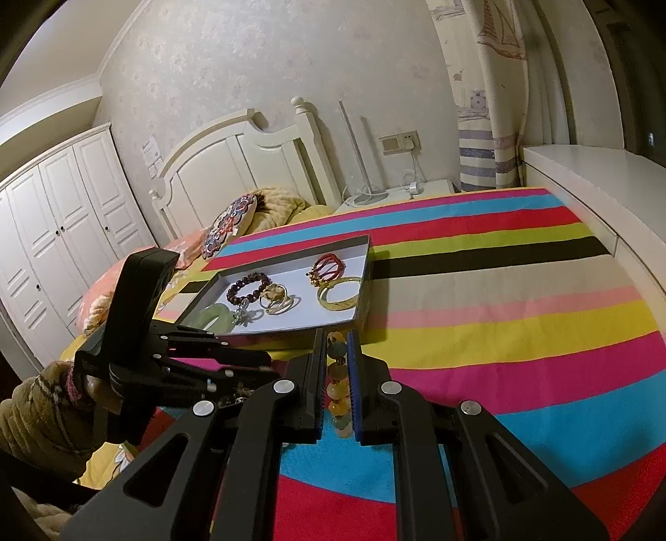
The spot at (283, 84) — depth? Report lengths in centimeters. I'd estimate 99.3 centimeters.
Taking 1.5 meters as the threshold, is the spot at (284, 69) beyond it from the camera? No.
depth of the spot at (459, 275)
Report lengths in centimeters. The spot at (459, 275) sits about 26.5 centimeters away.
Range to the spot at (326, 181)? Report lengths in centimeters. About 118.3 centimeters from the camera.
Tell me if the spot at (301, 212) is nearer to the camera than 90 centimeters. No.
